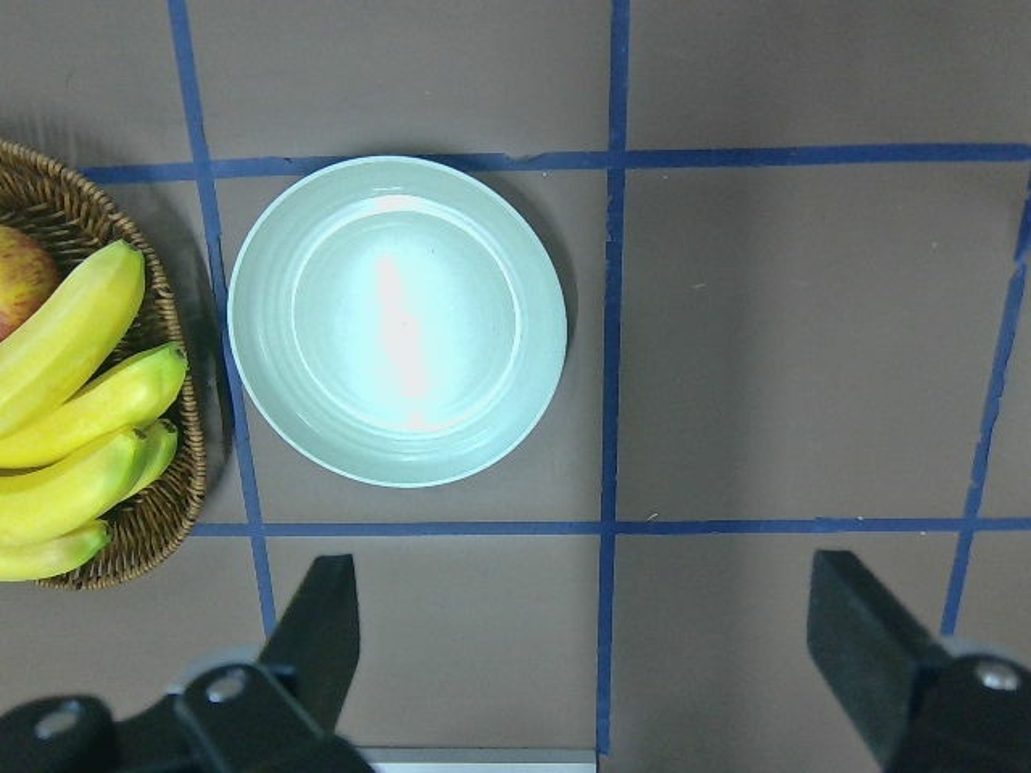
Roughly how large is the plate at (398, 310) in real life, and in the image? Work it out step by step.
Actual size ≈ 19.5 cm
Edge pixels: (243, 245), (550, 398)
Apparent size = √((550 − 243)² + (398 − 245)²) = 343 px
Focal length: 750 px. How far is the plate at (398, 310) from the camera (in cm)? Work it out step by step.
Distance = focal length × actual size ÷ apparent size = 750 × 19.5 ÷ 343 = 42.6 cm
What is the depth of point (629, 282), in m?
0.450
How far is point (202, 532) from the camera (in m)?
0.512
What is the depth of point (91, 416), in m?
0.412
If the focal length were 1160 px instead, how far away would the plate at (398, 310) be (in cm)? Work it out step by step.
Distance = focal length × actual size ÷ apparent size = 1160 × 19.5 ÷ 343 = 65.9 cm
